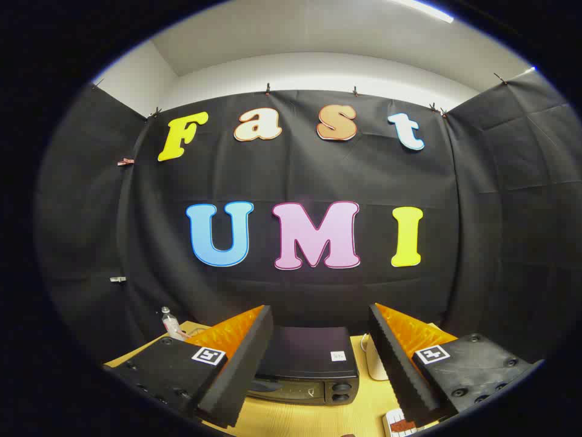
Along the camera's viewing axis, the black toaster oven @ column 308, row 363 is 28.5 cm out.
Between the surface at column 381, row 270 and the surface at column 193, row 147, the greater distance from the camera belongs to the surface at column 193, row 147.
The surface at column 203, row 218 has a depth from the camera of 83.8 cm.
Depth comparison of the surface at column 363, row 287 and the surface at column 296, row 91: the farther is the surface at column 296, row 91.
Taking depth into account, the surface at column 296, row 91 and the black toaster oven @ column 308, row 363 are 128.7 cm apart.
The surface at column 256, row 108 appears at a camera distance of 89.5 cm.
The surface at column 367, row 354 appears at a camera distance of 45.3 cm.
